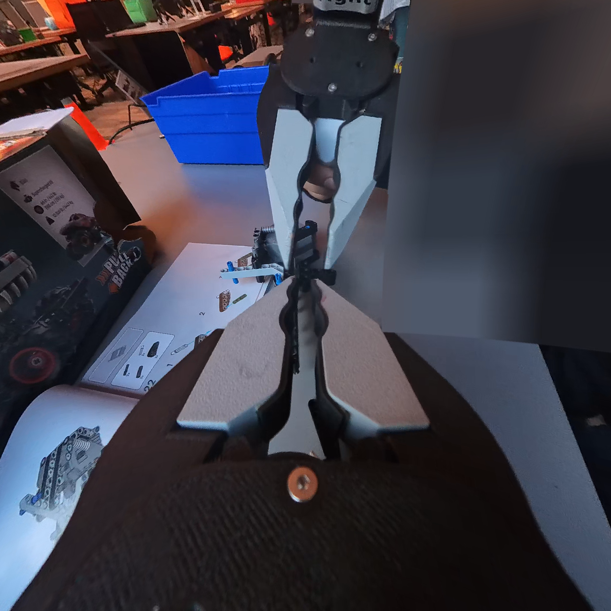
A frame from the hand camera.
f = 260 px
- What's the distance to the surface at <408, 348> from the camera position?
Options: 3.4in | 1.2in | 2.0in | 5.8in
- 3.4in
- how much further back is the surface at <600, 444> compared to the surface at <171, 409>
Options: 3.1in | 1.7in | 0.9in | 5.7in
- 5.7in
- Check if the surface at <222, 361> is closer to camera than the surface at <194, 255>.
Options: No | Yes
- Yes
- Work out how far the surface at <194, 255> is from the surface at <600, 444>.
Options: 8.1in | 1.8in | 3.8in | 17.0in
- 17.0in
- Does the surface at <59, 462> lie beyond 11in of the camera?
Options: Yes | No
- No
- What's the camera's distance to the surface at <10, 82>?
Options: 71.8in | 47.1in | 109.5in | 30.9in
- 47.1in
